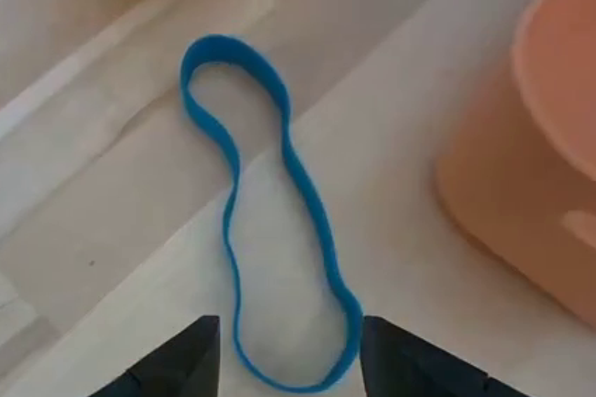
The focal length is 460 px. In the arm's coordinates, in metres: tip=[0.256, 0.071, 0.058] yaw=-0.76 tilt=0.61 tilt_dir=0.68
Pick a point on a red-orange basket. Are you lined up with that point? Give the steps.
Red-orange basket: pixel (582, 183)
Spot straight below the gripper: (246, 351)
Offset right in the picture ≈ 0.082 m
Offset up in the picture ≈ 0.040 m
Picture right, in the arm's axes = (cos(yaw), sin(yaw)) = (cos(-0.76), sin(-0.76)) = (0.725, -0.689)
Picture up, in the arm's axes = (-sin(yaw), cos(yaw)) = (0.689, 0.725)
Move = offset right · picture right + offset up · picture up = 0.082 · (0.725, -0.689) + 0.040 · (0.689, 0.725) = (0.087, -0.027) m
Goal = tip + move = (0.256, 0.071) + (0.087, -0.027) = (0.343, 0.044) m
Length of the move = √(0.087² + (-0.027)²) = 0.091 m
Lined up (within 0.02 m)? 0.091 ≥ 0.02, so no
